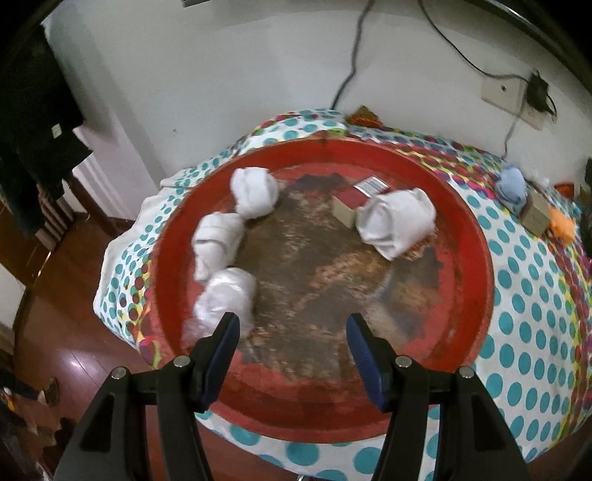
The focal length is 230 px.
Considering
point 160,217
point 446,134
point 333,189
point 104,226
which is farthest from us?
point 104,226

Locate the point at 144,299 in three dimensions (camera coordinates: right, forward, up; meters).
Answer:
(-0.265, 0.342, -0.079)

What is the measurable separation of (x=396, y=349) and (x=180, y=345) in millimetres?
169

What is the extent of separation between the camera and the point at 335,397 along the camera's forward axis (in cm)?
14.2

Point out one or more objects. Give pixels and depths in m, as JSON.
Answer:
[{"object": "small box", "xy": [355, 196], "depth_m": 0.215}, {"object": "red tray", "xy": [477, 259], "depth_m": 0.159}]

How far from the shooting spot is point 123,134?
564 mm

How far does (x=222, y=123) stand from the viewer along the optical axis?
47.5 centimetres

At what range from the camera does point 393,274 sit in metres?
0.19

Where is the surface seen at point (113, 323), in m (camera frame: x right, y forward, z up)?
(-0.364, 0.343, -0.139)

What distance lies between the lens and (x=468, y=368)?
2.37 inches

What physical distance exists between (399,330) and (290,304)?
0.10 metres

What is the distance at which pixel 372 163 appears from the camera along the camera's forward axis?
0.27m

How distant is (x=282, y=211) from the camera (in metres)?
0.26

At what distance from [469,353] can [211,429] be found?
0.20 meters

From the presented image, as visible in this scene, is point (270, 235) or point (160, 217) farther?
point (160, 217)

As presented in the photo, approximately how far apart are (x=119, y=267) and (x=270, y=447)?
46.7 cm

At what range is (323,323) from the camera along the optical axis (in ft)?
0.58

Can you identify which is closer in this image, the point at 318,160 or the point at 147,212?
the point at 318,160
